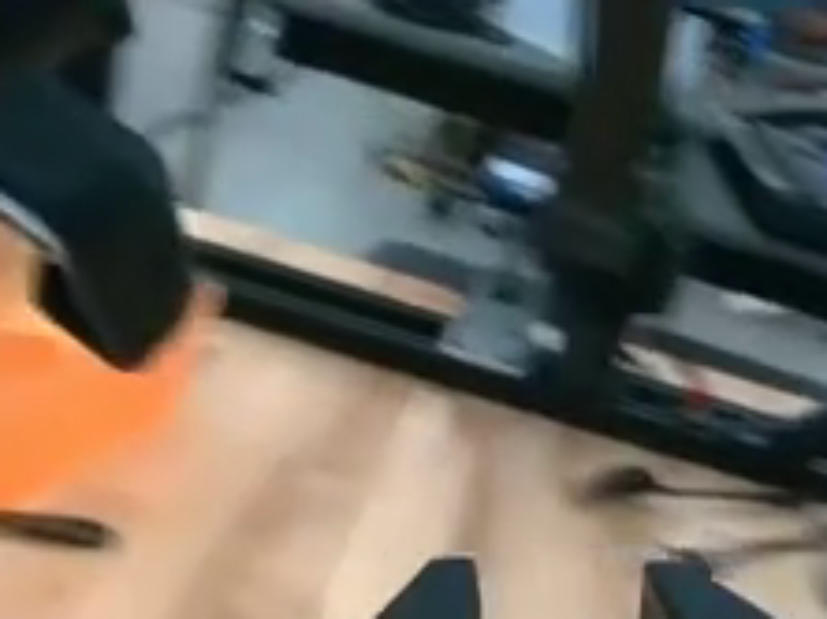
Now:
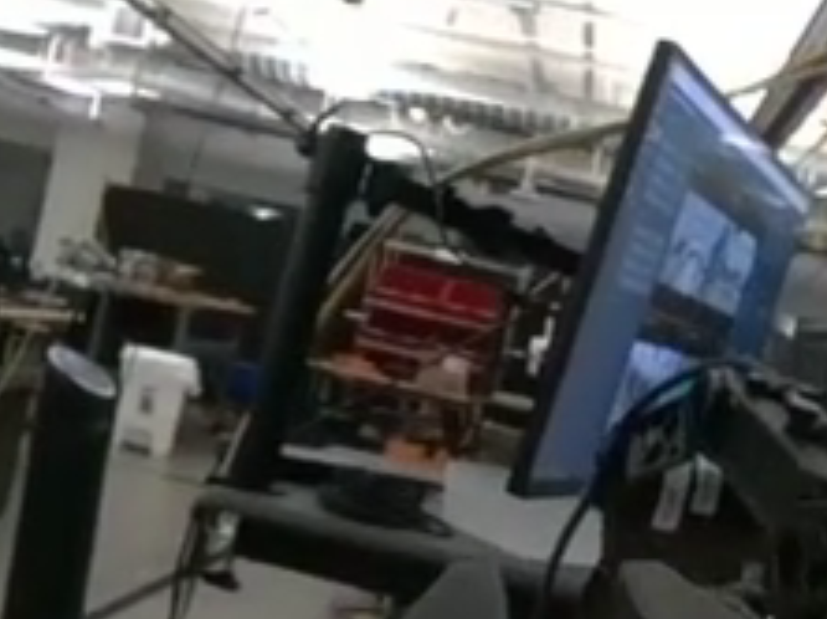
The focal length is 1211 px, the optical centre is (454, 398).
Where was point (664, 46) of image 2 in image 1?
out of view
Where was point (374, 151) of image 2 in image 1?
out of view
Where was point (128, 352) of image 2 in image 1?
out of view
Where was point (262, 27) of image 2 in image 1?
out of view
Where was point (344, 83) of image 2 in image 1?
out of view
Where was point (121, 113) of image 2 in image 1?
out of view
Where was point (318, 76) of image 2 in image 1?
out of view
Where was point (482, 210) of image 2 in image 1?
out of view
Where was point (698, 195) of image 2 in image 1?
out of view
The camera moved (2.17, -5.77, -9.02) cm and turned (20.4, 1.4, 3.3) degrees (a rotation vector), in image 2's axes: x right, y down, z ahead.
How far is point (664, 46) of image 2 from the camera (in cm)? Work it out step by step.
Match in image 1: out of view, so can't triangulate
Depth by eye ≈ 107.1 cm
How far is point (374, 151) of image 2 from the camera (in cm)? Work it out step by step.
Match in image 1: out of view, so can't triangulate
Depth by eye ≈ 126.8 cm
